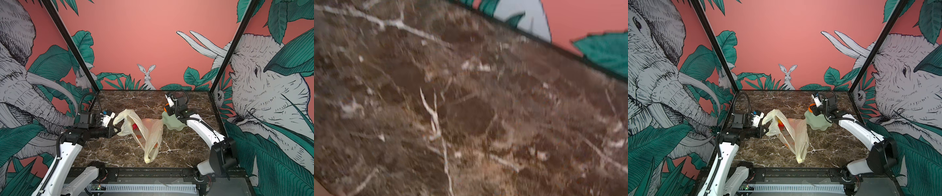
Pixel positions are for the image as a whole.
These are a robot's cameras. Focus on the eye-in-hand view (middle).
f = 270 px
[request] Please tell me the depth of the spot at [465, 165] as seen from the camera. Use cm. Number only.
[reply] 33.1
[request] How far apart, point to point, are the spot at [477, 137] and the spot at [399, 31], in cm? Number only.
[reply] 22.0
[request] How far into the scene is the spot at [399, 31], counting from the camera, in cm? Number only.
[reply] 47.3
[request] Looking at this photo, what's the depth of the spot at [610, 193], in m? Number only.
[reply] 0.298
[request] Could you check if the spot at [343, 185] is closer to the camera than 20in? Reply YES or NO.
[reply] YES
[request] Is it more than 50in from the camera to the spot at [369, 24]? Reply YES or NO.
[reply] NO
